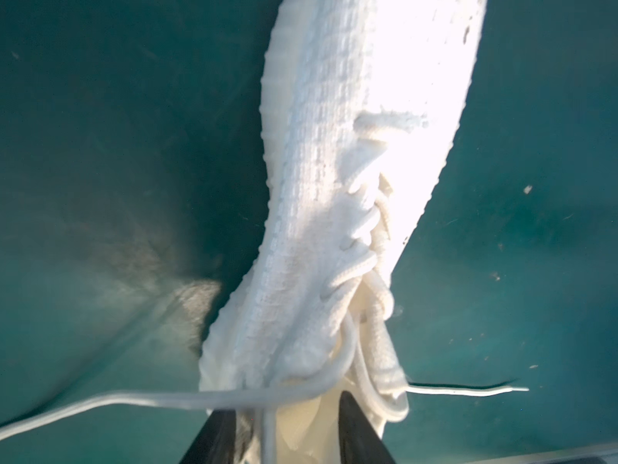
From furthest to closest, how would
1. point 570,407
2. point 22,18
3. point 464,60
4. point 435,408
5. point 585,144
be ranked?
point 570,407 → point 435,408 → point 585,144 → point 464,60 → point 22,18

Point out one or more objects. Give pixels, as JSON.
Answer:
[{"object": "lace strand", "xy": [160, 399]}]

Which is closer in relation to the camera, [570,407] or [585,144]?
[585,144]

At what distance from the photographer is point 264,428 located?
74mm

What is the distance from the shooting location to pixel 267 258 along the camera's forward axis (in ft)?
0.324

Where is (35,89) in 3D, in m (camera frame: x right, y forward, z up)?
(-0.099, 0.089, 0.048)

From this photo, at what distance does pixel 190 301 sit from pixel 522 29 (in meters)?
0.219

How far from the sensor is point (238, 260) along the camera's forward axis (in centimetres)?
13.4

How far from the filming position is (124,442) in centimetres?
14.1

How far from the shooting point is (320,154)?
9.6cm

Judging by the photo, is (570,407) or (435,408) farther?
(570,407)

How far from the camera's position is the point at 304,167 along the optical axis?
9.6 centimetres

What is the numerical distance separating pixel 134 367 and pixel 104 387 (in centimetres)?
1.9

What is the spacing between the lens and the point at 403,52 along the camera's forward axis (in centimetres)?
9.9

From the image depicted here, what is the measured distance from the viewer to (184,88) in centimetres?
10.5

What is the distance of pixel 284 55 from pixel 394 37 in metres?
0.040

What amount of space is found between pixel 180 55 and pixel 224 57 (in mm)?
17

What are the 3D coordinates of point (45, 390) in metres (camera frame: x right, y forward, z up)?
(-0.136, 0.116, -0.076)
